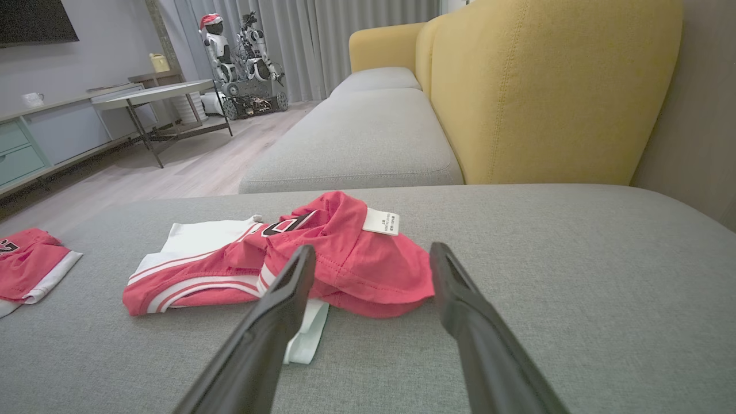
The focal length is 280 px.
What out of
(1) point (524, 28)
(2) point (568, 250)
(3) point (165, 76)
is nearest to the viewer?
(2) point (568, 250)

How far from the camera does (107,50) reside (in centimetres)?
238.1

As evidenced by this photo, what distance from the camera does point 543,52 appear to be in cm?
44.3

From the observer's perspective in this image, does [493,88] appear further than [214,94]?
No

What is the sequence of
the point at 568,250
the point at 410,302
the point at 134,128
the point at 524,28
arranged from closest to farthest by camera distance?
the point at 410,302
the point at 568,250
the point at 524,28
the point at 134,128

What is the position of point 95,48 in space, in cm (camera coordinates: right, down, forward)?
(-232.9, -155.4, 227.7)

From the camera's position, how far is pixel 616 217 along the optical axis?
35.6cm

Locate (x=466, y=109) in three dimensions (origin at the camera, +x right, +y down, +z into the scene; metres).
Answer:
(0.231, -0.286, 0.666)

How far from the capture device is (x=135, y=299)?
0.274 meters

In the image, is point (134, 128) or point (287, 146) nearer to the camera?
point (287, 146)

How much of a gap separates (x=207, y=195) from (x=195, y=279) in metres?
1.378

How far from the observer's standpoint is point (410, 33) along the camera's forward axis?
7.832ft

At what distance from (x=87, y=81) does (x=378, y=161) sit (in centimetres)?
302.8

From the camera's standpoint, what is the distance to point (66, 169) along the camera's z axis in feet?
6.957

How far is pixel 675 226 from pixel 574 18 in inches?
13.17

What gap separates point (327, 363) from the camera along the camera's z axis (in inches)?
8.98

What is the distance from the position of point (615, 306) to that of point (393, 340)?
0.199 m

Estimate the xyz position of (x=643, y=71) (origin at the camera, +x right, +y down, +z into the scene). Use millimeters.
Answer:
(444, -258, 433)

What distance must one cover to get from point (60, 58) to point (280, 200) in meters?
2.971

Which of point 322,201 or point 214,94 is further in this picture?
point 214,94

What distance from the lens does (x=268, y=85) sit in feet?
10.364

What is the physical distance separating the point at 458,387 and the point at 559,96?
501mm

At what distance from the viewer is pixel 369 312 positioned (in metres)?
0.248
